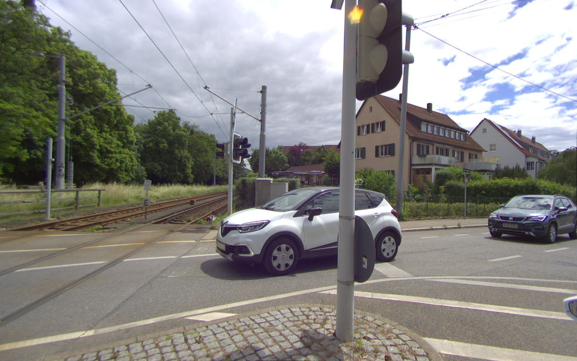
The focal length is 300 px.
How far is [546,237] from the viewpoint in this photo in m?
10.0

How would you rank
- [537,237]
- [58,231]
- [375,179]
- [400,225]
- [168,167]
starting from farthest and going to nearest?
1. [168,167]
2. [375,179]
3. [537,237]
4. [58,231]
5. [400,225]

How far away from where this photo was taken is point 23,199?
495 inches

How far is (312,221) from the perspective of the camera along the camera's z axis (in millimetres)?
5502

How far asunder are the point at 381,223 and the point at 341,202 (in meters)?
4.06

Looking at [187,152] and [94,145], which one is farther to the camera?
[187,152]

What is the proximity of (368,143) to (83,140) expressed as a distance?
100 feet

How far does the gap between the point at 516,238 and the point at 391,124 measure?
989 inches

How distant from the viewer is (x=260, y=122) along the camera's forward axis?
17924 millimetres

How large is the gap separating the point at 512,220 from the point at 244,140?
9.64m

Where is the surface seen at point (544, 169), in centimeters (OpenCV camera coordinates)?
(2961, -152, 3447)

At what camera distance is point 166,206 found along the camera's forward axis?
1607cm

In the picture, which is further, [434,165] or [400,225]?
[434,165]

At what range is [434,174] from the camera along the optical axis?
2864 centimetres

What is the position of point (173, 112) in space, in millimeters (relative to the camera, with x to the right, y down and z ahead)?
(-28127, -16260, 71290)

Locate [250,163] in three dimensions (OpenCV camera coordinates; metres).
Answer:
(-8.41, -3.95, 62.50)

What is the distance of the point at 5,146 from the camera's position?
22.6 m

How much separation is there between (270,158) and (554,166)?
38090 millimetres

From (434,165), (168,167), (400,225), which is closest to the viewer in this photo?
(400,225)

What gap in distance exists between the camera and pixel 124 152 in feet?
112

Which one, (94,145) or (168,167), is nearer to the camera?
(94,145)

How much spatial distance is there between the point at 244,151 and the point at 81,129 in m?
27.6

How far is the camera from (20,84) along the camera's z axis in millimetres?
20248
